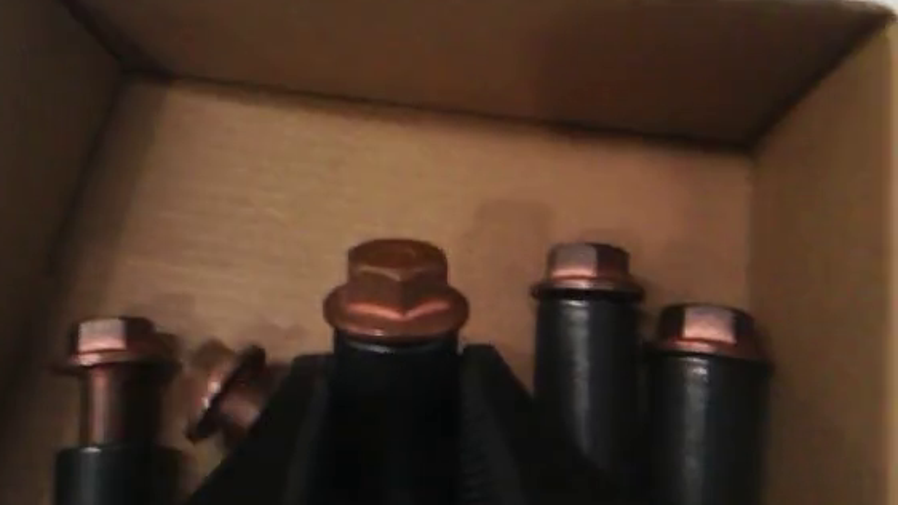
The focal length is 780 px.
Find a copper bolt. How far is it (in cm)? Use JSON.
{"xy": [397, 290], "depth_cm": 9.6}
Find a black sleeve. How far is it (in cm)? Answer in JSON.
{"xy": [397, 440], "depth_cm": 10.0}
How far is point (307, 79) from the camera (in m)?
0.151
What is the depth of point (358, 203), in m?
0.148
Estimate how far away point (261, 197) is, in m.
0.150
